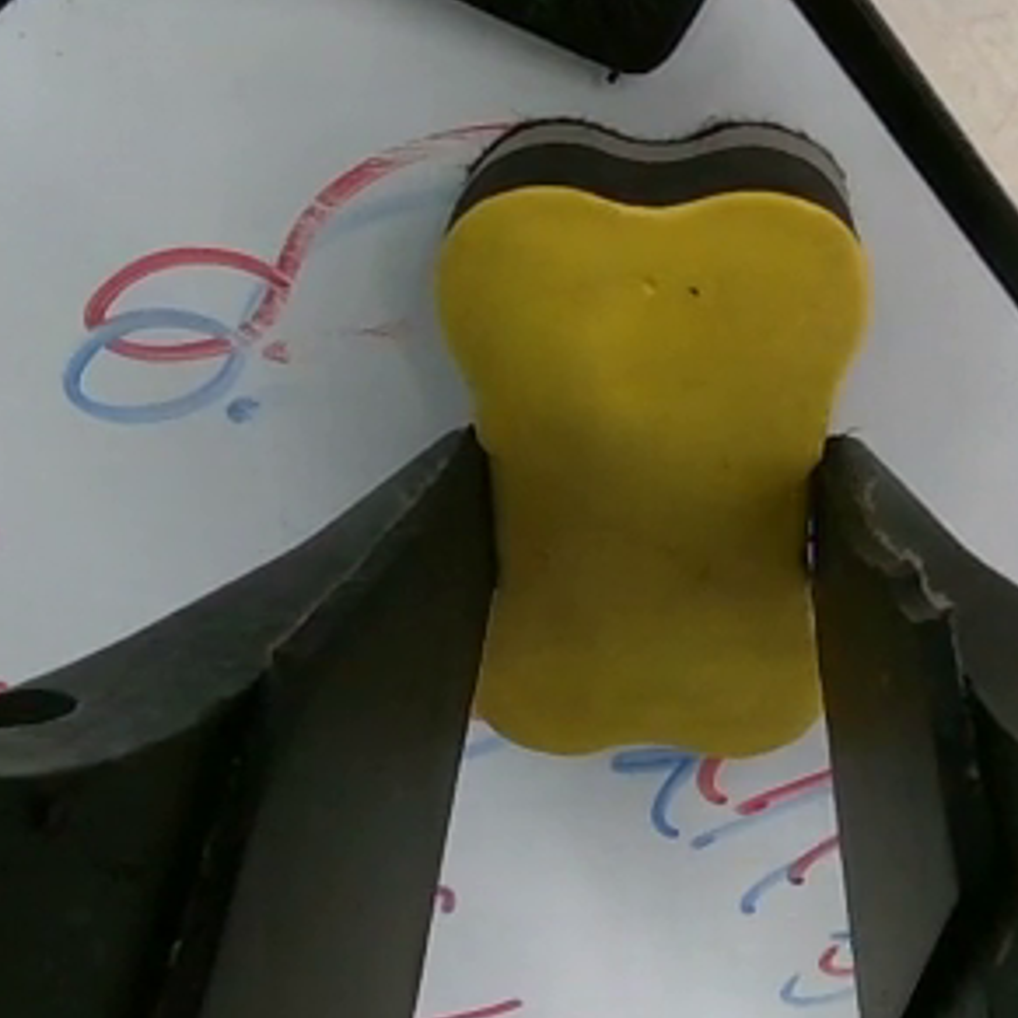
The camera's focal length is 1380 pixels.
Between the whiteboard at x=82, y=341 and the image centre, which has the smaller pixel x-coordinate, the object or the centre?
The object.

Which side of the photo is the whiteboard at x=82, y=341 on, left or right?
Left.

